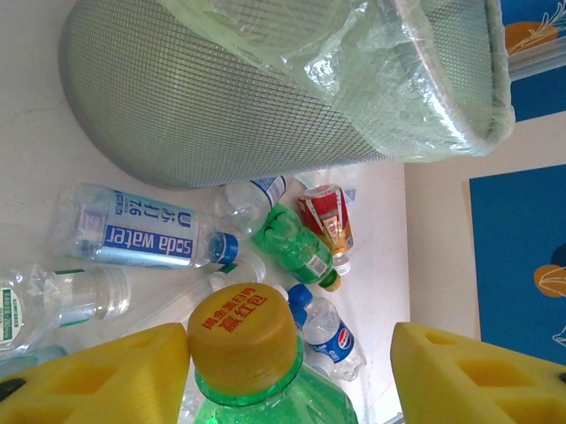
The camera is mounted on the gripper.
* **sensor-to-surface at (315, 79) distance:** 0.143 metres
* **depth at the surface at (438, 41):** 0.304 metres
* **nearer of the surface at (216, 258) and the surface at (352, 25):** The surface at (352, 25)
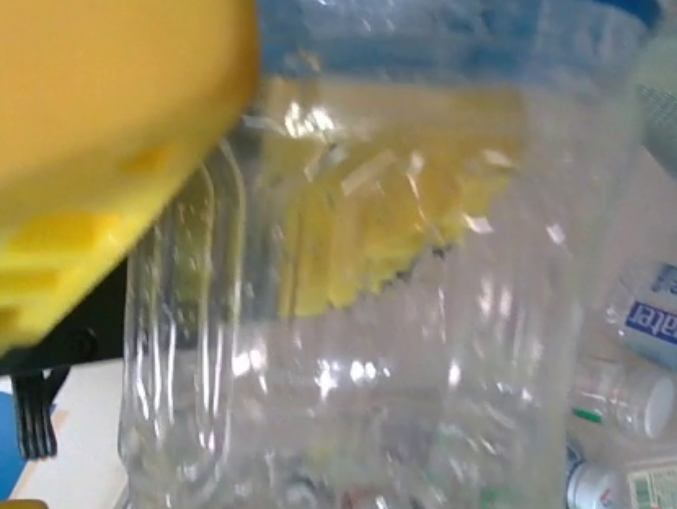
* **sensor-to-surface at (66, 333) distance:** 0.121 metres
* **depth at the surface at (199, 376):** 0.080 metres
* **nearer of the surface at (615, 358) and the surface at (371, 18):** The surface at (371, 18)
